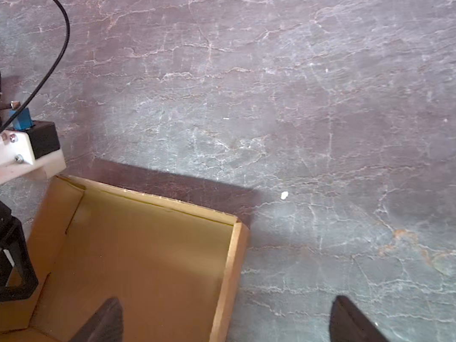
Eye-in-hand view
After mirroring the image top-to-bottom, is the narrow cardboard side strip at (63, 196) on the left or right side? left
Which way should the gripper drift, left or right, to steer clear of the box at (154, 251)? right
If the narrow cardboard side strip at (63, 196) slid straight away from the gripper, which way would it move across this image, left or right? left
